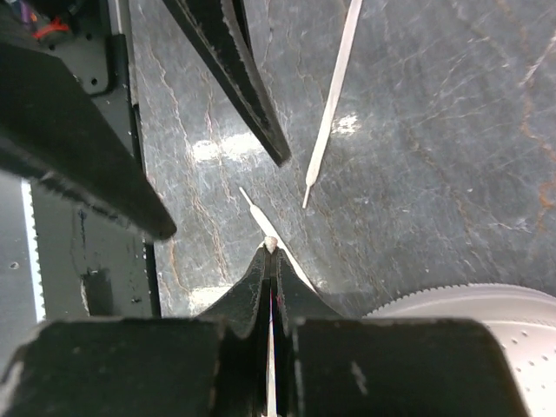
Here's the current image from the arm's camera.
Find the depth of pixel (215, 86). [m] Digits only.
0.278
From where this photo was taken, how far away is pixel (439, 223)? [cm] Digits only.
23.9
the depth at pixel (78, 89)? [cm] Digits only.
9.6
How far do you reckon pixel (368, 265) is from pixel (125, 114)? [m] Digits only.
0.241
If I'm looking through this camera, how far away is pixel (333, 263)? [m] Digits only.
0.257
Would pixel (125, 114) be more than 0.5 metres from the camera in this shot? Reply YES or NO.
NO
